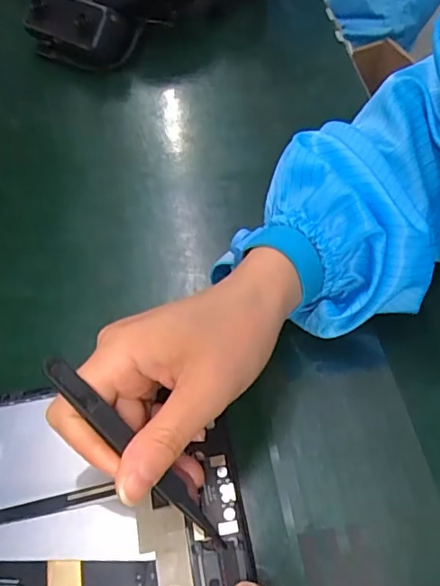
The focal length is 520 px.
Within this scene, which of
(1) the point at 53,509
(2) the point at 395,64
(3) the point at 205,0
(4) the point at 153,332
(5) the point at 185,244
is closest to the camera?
(4) the point at 153,332

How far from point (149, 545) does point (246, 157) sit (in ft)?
1.000

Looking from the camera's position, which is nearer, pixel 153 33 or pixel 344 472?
pixel 344 472

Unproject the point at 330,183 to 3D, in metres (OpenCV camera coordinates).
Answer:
(0.059, -0.059, 0.275)

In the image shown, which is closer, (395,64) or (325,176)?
(325,176)

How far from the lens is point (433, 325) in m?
0.332

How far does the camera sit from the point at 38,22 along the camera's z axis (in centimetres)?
50.8

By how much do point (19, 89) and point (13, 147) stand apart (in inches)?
3.59

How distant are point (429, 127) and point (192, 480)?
0.249 metres

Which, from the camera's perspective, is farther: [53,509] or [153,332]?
[53,509]

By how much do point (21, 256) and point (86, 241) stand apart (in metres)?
0.048

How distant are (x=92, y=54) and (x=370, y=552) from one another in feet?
1.559

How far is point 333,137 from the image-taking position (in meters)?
0.300

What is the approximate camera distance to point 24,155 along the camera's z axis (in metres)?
0.449

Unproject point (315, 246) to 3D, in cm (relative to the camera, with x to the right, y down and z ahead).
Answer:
(5.2, -2.5, 27.9)

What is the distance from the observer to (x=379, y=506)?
0.879 feet

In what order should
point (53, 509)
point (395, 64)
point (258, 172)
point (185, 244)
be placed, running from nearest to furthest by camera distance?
1. point (53, 509)
2. point (185, 244)
3. point (258, 172)
4. point (395, 64)

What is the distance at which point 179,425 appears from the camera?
21.6cm

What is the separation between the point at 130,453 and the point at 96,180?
0.885ft

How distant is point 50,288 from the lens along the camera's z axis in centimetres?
36.0

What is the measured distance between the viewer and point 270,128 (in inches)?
18.07

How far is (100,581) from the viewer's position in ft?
0.776

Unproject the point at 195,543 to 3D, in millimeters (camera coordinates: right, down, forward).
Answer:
(-11, 116, 240)
